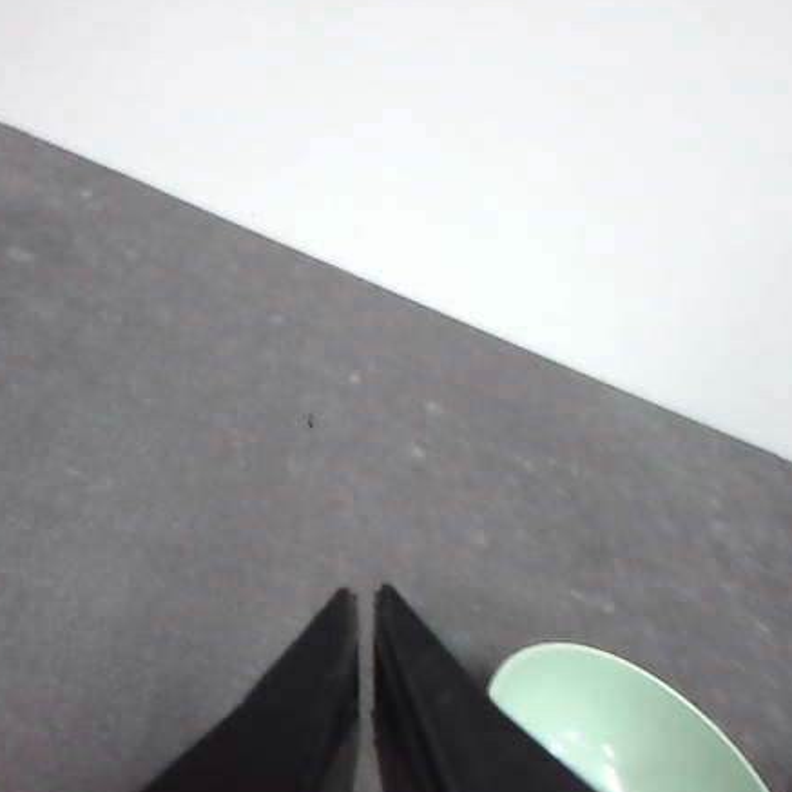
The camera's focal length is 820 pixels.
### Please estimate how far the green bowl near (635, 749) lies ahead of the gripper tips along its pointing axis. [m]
0.184 m along the approach axis.

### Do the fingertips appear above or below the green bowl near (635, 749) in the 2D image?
The fingertips appear above the green bowl near (635, 749) in the 2D image.

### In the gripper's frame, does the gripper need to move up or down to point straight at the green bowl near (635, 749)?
It's down.

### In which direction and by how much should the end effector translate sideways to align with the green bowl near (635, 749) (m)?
From here, 0.117 m right.

